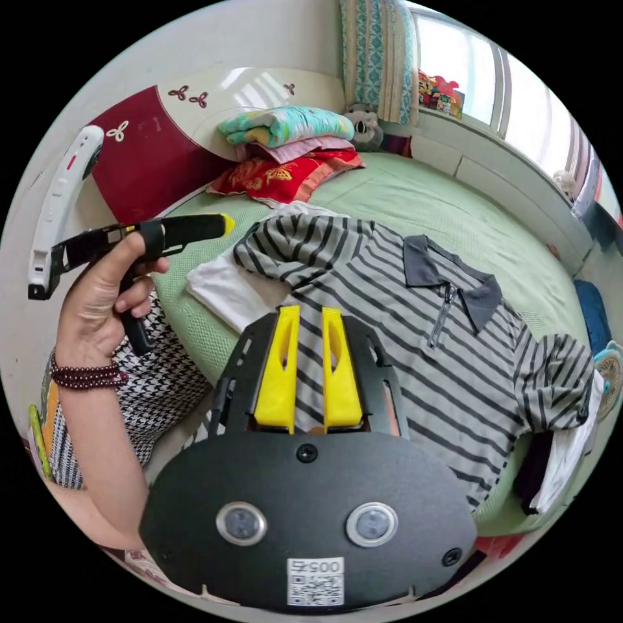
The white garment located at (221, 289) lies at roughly 13.0 inches from the camera.
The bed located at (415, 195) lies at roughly 21.6 inches from the camera.
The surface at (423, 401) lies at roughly 8.7 inches from the camera.
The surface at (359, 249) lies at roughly 13.6 inches from the camera.
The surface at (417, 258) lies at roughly 13.8 inches from the camera.
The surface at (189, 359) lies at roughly 19.3 inches from the camera.
